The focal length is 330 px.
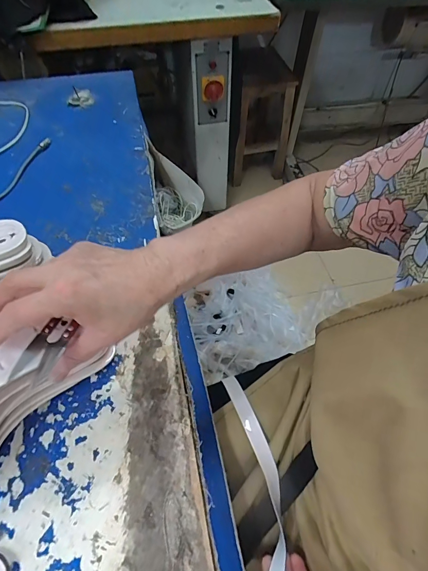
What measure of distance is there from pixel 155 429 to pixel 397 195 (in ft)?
1.002

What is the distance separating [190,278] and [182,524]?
0.215m

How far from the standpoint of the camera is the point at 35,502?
299mm

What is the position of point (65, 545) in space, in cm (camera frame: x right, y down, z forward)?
(-12.6, 22.0, 28.2)

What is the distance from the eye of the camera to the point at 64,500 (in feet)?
0.984

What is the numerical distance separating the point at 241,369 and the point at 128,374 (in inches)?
28.02

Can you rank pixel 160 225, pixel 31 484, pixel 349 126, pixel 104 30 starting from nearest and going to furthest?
1. pixel 31 484
2. pixel 160 225
3. pixel 104 30
4. pixel 349 126

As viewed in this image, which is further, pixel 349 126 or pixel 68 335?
pixel 349 126

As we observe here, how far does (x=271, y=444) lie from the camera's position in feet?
1.371

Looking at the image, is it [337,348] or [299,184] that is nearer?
[337,348]

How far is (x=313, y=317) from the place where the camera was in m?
1.146

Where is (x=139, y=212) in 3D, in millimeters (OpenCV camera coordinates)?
(-114, -111, 509)

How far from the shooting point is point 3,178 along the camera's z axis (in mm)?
545

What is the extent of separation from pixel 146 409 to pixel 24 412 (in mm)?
122

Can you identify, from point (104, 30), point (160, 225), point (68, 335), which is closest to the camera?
point (68, 335)

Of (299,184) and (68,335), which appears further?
(299,184)

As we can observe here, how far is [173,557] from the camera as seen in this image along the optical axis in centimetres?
27.7

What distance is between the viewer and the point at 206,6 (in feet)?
2.729

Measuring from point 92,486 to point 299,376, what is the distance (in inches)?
10.77

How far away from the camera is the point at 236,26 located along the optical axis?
84.2 cm

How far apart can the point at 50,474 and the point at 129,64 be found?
1.255 metres

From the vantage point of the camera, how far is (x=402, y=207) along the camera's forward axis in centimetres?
26.0

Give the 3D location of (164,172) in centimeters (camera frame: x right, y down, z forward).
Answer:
(-10.1, -23.1, 67.6)
